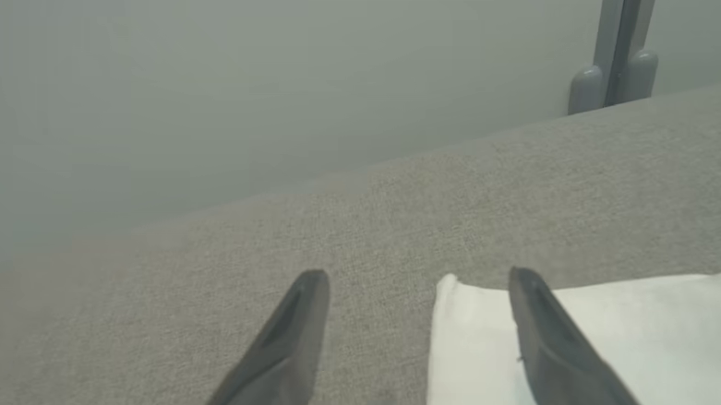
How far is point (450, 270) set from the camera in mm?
177

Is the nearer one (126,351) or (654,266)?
(654,266)

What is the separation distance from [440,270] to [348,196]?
72mm

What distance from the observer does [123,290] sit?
0.721 feet

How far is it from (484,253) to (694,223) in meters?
0.086

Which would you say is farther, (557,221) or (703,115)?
(703,115)

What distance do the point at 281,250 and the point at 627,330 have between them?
14.8 cm

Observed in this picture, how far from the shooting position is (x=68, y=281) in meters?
0.235

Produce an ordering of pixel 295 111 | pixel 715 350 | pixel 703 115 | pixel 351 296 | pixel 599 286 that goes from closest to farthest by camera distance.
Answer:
pixel 715 350, pixel 599 286, pixel 351 296, pixel 703 115, pixel 295 111

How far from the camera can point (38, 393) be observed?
0.186m

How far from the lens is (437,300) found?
16.6 cm

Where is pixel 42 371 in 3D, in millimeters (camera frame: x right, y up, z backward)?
(-130, -70, -194)

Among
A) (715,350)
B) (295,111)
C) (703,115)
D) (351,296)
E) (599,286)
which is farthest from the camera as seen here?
(295,111)

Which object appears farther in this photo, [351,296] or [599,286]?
[351,296]

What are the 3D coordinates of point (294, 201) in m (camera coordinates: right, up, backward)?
(-0.033, 0.000, -0.241)

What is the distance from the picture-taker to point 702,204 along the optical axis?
0.169m

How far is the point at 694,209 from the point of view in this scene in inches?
6.60

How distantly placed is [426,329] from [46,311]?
0.180 m

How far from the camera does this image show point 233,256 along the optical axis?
0.718ft

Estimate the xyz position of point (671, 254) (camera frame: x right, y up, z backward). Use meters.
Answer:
(0.118, -0.019, -0.155)

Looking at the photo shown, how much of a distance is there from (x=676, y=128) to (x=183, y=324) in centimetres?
24.9

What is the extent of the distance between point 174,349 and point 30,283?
0.360ft

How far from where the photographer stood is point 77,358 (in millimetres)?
194
